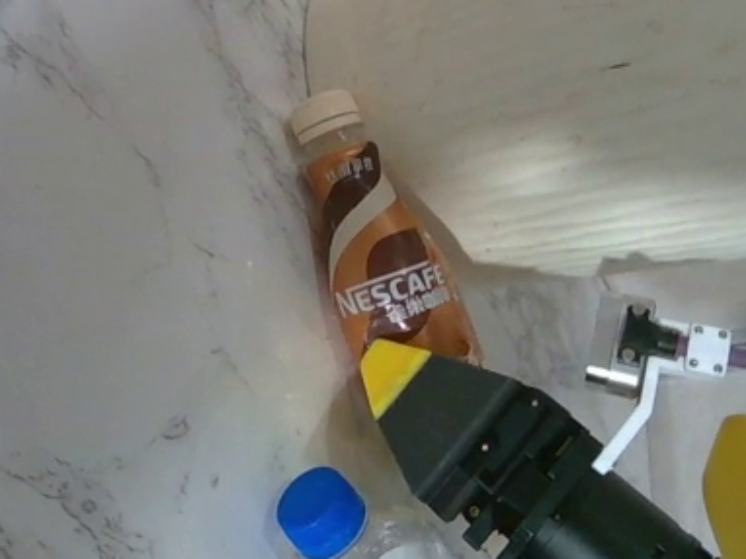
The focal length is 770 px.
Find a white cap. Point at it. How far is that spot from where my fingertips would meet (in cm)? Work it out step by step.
Where the fingertips would meet: at (321, 450), depth ≈ 9.5 cm
White cap: at (327, 112), depth ≈ 36.9 cm
Forward = object depth - fingertip depth = 36.9 - 9.5 = 27.4 cm
Right of the fingertips ≈ 0.5 cm
Down from the fingertips ≈ -7.7 cm
Straight-line distance = √(forward² + right² + down²) = √(27.4² + 0.5² + (-7.7)²) = 28.5 cm
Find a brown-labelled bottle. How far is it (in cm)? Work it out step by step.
Location: (391, 288)
Edges: (322, 257), (416, 220)
Apparent size = √((416 - 322)² + (257 - 220)²) = 101 px
Actual size ≈ 4.7 cm
Depth = focal length · actual size / apparent size = 770 · 4.7 / 101 = 35.8 cm
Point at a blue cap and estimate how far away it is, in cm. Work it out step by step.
Location: (323, 513)
Edges: (291, 484), (352, 545)
Apparent size = √((352 - 291)² + (545 - 484)²) = 86 px
Actual size ≈ 3.1 cm
Depth = focal length · actual size / apparent size = 770 · 3.1 / 86 = 27.8 cm
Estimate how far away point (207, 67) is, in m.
0.34
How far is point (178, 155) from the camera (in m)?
0.31
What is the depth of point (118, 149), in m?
0.28
